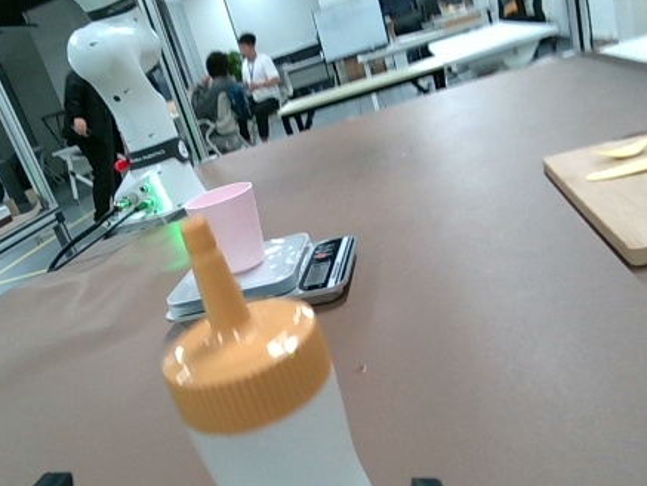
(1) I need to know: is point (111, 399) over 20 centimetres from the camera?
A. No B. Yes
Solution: B
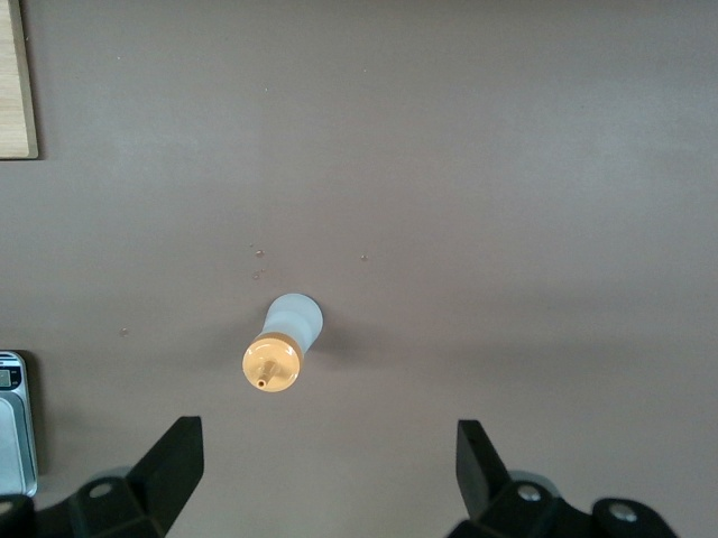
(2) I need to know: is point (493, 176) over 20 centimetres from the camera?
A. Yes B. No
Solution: A
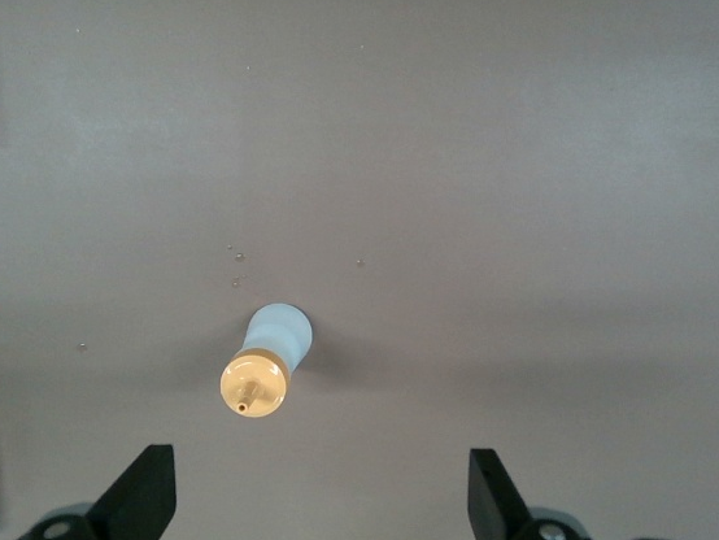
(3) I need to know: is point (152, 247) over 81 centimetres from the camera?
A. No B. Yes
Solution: A
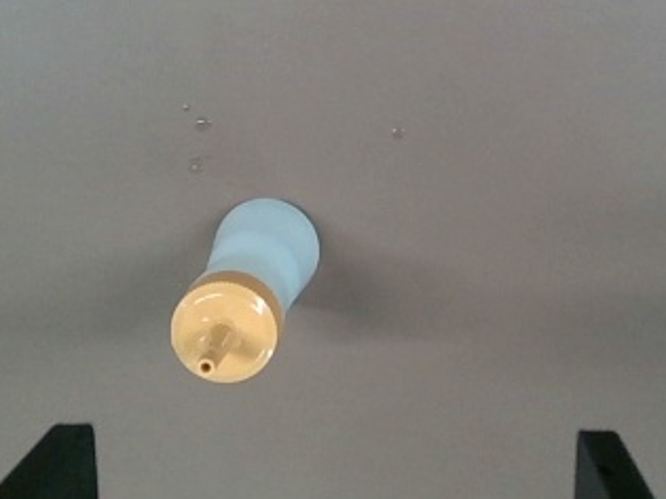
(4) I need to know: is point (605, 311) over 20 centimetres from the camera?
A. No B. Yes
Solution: B
